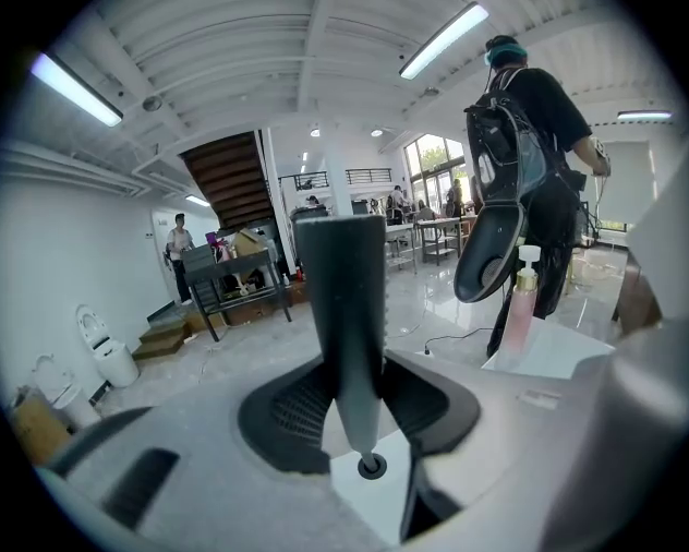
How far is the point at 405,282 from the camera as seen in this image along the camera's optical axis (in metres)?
2.34

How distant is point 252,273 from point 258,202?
77.60 inches

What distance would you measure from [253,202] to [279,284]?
7.518ft

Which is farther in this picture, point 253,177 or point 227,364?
point 253,177

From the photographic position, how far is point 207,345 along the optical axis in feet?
5.14

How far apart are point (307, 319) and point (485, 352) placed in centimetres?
169.2

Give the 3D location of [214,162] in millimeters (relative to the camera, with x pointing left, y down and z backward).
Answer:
(2224, -1918, -2042)

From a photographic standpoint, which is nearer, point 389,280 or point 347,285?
point 347,285

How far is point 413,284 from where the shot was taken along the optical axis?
219.0 centimetres

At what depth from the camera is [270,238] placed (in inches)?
111.68

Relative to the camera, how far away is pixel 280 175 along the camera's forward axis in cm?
640.2

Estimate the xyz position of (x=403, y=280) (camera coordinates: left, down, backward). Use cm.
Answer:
(-89.1, 7.5, -237.7)

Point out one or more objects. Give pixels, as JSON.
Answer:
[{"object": "backpack", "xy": [520, 140]}]

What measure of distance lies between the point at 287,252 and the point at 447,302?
2155 millimetres

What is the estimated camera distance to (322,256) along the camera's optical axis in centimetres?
6.2

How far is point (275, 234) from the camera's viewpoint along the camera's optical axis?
2.87 m

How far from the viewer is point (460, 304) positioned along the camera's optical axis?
1456 mm

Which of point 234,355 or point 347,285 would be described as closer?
point 347,285
